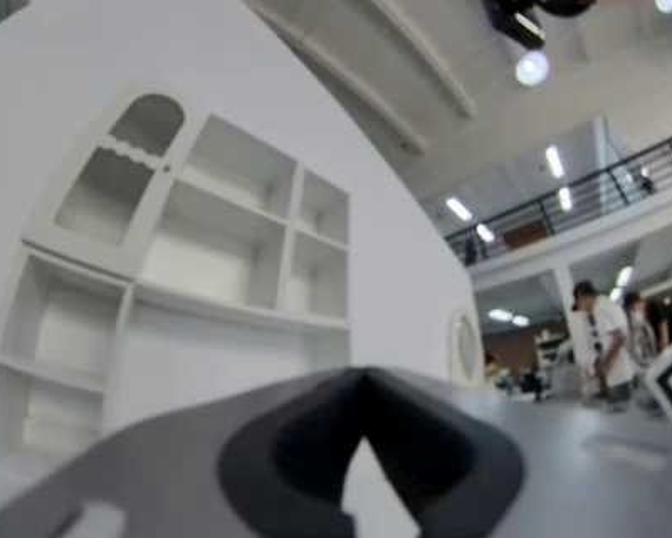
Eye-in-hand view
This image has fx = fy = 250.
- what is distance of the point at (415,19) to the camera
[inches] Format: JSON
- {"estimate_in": 123.2}
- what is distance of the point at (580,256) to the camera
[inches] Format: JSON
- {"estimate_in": 117.3}
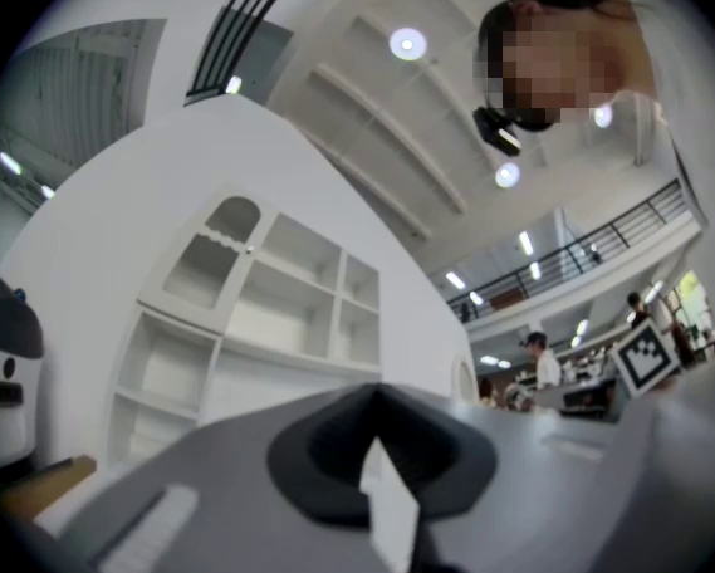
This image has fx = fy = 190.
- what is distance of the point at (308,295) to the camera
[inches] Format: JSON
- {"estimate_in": 35.2}
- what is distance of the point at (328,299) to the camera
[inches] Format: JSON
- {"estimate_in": 35.3}
